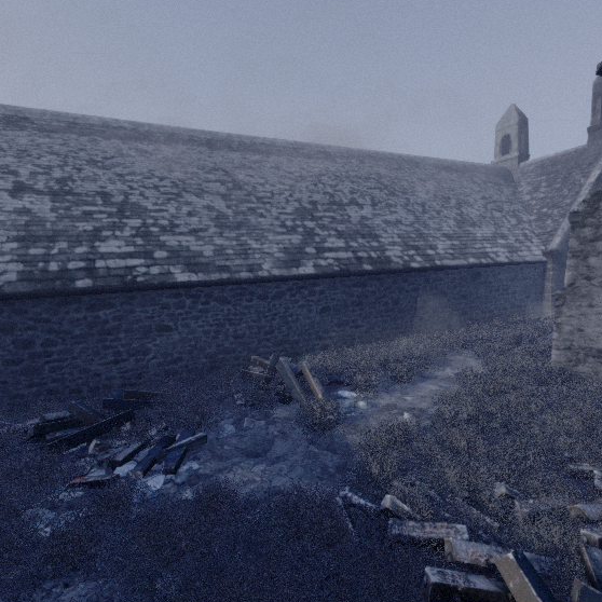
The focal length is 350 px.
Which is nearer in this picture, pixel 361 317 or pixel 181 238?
pixel 181 238

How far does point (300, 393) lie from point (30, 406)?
5658 mm

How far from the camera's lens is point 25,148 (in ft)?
36.7

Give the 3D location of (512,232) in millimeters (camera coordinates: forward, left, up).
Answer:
(16287, -10191, 3294)

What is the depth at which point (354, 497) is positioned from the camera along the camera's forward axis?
4396 millimetres

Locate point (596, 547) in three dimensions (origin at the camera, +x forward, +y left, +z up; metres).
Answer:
(3.14, -2.77, -2.31)

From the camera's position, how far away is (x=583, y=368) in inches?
317

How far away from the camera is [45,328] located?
7915 millimetres

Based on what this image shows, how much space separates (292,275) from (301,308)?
1.08 metres

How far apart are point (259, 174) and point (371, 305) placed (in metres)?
7.13

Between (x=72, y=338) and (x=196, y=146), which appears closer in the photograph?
(x=72, y=338)

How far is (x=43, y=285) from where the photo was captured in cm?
776

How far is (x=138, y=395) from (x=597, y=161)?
2338cm

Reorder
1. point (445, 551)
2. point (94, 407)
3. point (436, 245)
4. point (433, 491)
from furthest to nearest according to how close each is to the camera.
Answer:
point (436, 245)
point (94, 407)
point (433, 491)
point (445, 551)

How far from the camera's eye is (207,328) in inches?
370

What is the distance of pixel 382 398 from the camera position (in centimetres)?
786

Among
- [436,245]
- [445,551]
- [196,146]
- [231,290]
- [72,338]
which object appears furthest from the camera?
[196,146]

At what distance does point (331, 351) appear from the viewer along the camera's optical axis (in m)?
10.4

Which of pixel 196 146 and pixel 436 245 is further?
pixel 196 146

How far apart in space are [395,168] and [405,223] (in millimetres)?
5657

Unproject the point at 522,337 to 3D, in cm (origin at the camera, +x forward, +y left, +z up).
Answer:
(1202, -789, -128)

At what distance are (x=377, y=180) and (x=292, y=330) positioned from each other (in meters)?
9.74

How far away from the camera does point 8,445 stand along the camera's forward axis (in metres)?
6.18
